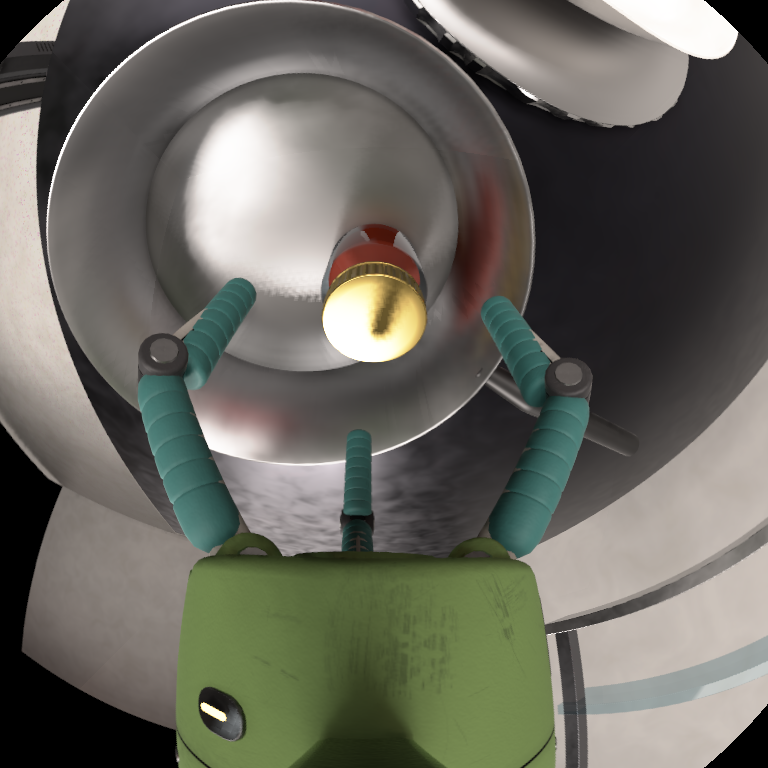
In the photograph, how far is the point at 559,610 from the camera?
4.061ft

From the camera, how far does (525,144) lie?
0.522 feet

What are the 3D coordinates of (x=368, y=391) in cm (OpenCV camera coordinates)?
(-1.4, 0.7, 27.2)

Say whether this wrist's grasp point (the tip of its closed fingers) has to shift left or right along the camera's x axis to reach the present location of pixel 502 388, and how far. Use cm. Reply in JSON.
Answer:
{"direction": "right", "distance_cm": 8.3}

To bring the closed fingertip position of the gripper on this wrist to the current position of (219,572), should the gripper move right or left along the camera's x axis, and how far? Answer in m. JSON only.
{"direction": "left", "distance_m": 0.017}

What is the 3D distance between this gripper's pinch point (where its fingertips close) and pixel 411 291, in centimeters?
4.8

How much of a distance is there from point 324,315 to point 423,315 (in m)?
0.055

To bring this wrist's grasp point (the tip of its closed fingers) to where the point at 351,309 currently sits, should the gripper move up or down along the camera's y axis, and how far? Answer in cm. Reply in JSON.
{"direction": "up", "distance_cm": 2.7}

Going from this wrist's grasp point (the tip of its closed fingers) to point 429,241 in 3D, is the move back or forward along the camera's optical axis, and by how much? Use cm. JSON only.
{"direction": "forward", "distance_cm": 8.8}

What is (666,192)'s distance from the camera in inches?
6.23

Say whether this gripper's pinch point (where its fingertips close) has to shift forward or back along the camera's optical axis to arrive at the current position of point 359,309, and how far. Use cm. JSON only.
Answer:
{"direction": "forward", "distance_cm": 3.0}

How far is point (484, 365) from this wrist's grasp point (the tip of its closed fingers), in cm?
8.6

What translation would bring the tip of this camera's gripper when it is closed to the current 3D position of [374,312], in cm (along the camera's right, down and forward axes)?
(0.3, -2.6, 3.2)

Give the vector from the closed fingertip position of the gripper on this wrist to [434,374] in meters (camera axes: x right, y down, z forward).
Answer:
(0.047, 0.006, 0.098)

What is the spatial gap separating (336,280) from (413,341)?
5.7cm

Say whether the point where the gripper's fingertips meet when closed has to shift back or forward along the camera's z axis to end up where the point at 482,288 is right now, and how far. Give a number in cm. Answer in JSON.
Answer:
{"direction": "forward", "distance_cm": 5.5}

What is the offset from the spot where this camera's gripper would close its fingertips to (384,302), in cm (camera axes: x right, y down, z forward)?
(0.8, -3.1, 2.7)

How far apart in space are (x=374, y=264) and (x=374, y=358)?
0.057 metres

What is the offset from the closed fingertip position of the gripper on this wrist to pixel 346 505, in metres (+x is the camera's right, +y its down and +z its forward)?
(-0.010, 0.070, 0.005)

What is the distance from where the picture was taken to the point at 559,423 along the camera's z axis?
0.211 ft
